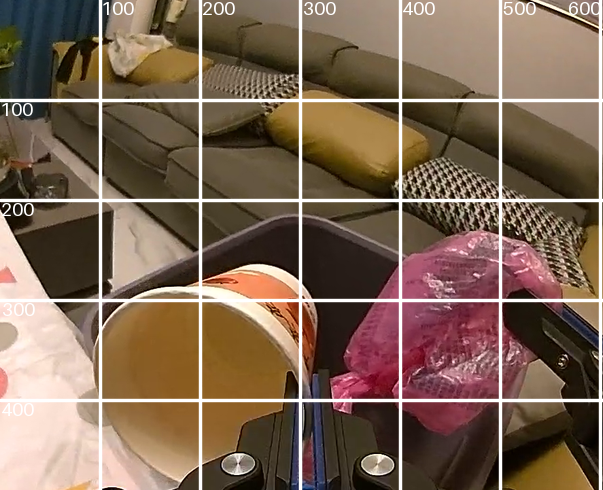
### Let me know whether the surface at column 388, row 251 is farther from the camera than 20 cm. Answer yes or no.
Yes

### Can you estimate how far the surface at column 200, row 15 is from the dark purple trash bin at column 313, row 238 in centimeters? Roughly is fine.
264 cm

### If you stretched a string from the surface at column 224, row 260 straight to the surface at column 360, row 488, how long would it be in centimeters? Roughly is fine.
25 cm

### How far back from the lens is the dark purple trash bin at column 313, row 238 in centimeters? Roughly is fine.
36 cm

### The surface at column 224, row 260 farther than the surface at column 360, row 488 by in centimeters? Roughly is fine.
24 cm

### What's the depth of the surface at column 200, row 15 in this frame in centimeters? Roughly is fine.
241 cm

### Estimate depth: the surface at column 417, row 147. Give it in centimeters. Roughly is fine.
150 cm

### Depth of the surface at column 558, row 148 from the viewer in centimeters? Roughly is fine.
133 cm

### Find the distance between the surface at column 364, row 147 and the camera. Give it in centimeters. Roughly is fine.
150 cm

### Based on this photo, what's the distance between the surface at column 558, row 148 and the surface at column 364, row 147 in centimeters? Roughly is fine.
76 cm

